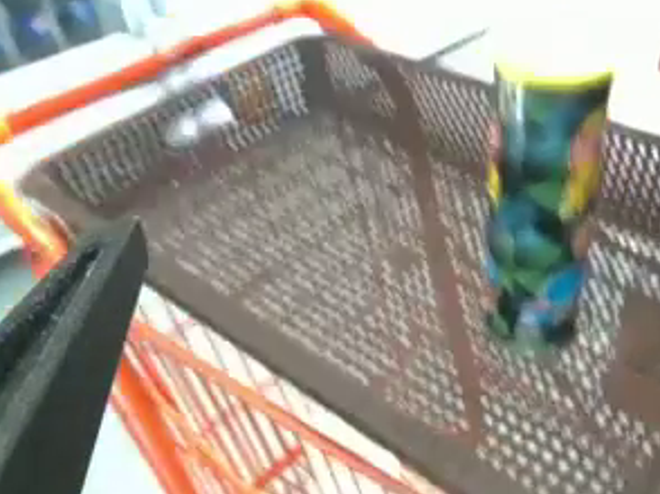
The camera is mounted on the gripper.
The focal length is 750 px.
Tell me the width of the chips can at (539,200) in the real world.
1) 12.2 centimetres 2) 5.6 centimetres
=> 2) 5.6 centimetres
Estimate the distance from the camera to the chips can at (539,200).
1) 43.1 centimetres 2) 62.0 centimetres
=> 1) 43.1 centimetres
